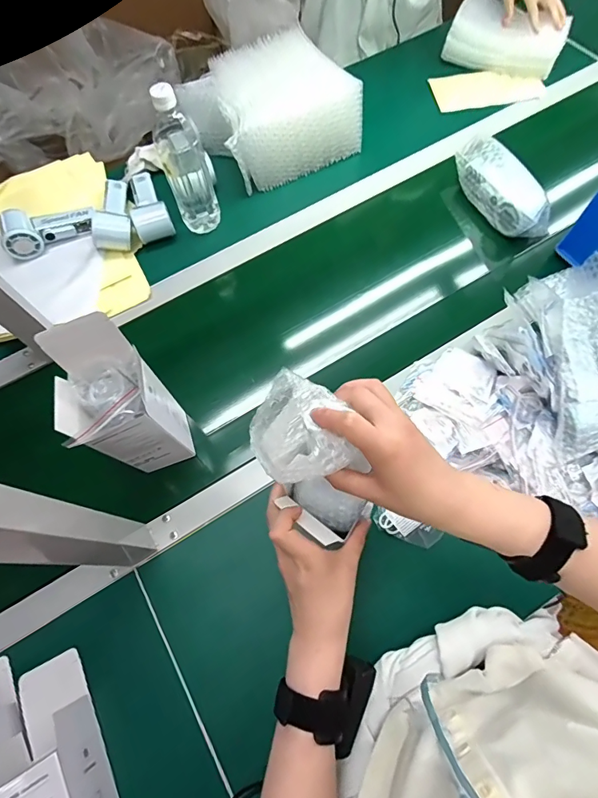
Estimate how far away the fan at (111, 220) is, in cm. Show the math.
Opposite edges: (111, 179), (110, 251)
Real size: about 12.2 cm
Size in the image = sqrt((111 - 110)^2 + (251 - 179)^2) = 72 px
Focal length: about 420 px
Depth = focal length * real size / size in the image = 420 * 12.2 / 72 = 71.2 cm
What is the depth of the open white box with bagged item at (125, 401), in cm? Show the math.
Opposite edges: (48, 328), (158, 469)
Real size: about 20.7 cm
Size in the image = sqrt((158 - 48)^2 + (469 - 328)^2) = 179 px
Depth = focal length * real size / size in the image = 420 * 20.7 / 179 = 48.6 cm
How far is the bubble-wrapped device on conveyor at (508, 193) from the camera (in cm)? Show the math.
Opposite edges: (464, 145), (544, 235)
Real size: about 20.1 cm
Size in the image = sqrt((544 - 464)^2 + (235 - 145)^2) = 120 px
Depth = focal length * real size / size in the image = 420 * 20.1 / 120 = 70.3 cm
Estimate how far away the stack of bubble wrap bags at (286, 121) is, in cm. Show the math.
Opposite edges: (224, 143), (362, 95)
Real size: about 26.0 cm
Size in the image = sqrt((362 - 224)^2 + (143 - 95)^2) = 146 px
Depth = focal length * real size / size in the image = 420 * 26.0 / 146 = 74.8 cm
